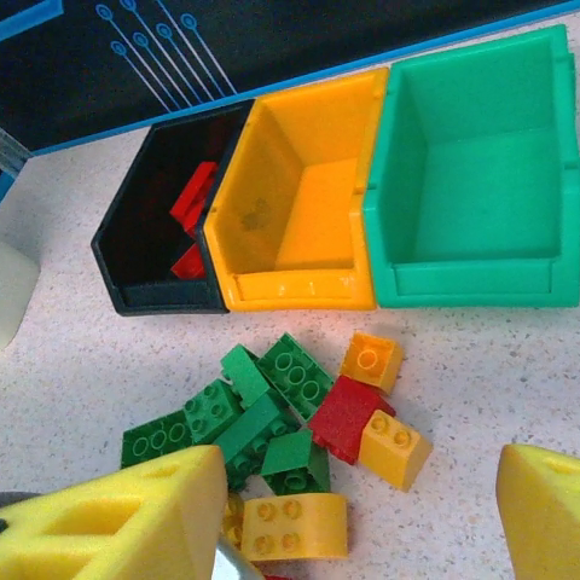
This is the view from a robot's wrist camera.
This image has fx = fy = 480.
What's the straight-line gap from fingertip to the yellow bin near <283, 228> (centimeters)? Just the number.
Answer:
33.9
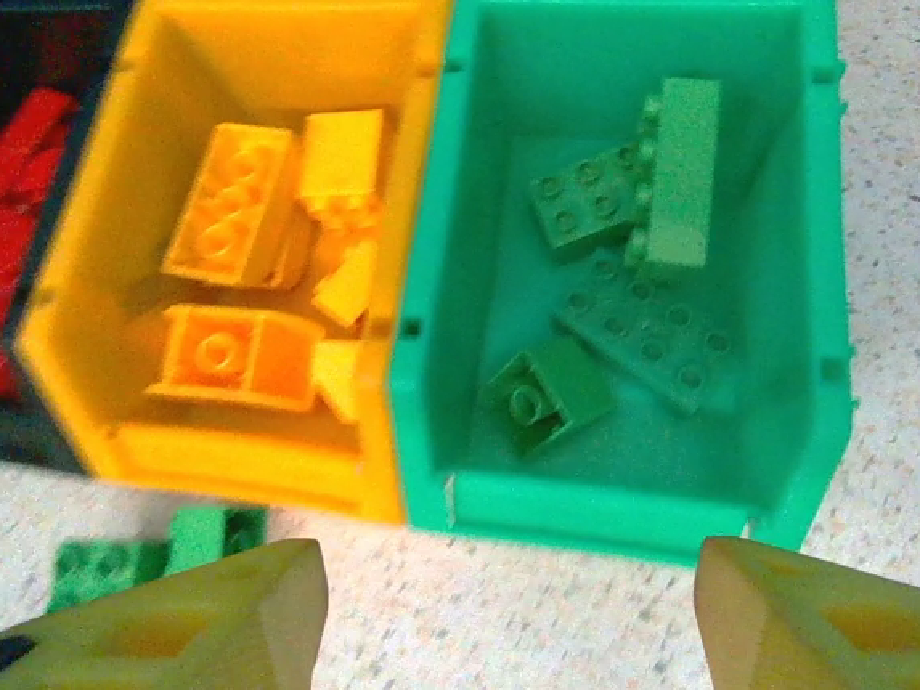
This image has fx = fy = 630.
What's the straight-line gap from fingertip to the yellow bin near <211, 56> (centimeters)? Just the number.
Answer:
24.3
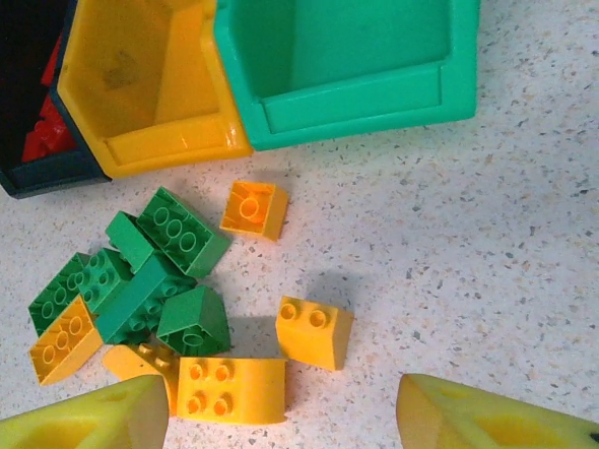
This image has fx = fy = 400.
What's the straight-line gap from fingertip to the green plastic bin near <318, 70> (centimeters)? Just the number.
Answer:
22.9
